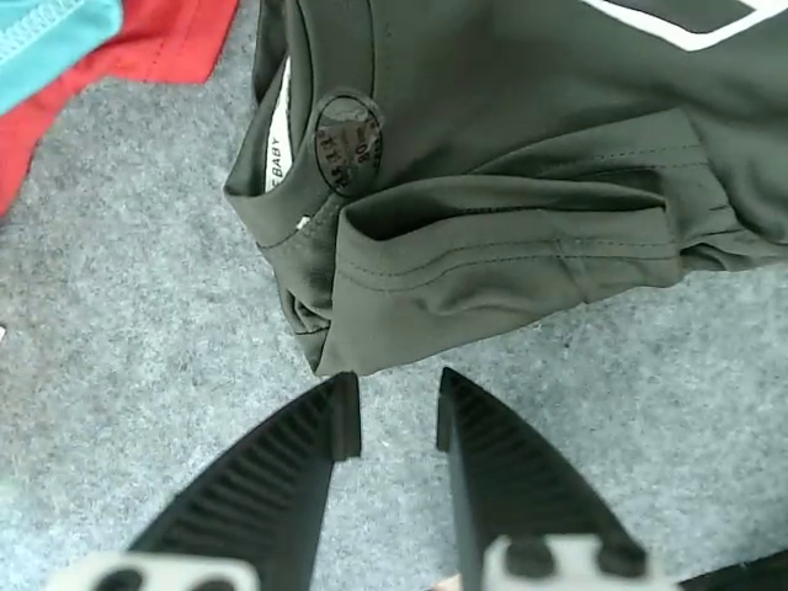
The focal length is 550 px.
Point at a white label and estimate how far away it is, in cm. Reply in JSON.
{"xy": [280, 150], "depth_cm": 15.8}
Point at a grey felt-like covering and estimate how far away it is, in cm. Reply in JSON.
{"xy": [149, 350], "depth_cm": 21.9}
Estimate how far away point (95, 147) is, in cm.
19.1
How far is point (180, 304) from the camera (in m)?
0.212
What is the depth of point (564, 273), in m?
0.190
